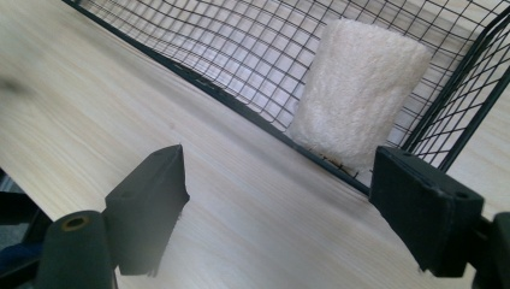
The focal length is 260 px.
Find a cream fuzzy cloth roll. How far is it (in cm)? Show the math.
Pixel: (371, 63)
Opposite edges: (323, 154), (385, 30)
Apparent size = sqrt((385 - 323)^2 + (154 - 30)^2) = 139 px
True size ≈ 7.5 cm
Depth = focal length * true size / apparent size = 260 * 7.5 / 139 = 14.0 cm
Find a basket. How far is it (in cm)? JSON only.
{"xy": [238, 45], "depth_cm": 23.8}
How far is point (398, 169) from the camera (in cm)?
8.1
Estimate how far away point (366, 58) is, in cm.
14.1
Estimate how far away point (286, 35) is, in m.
0.226
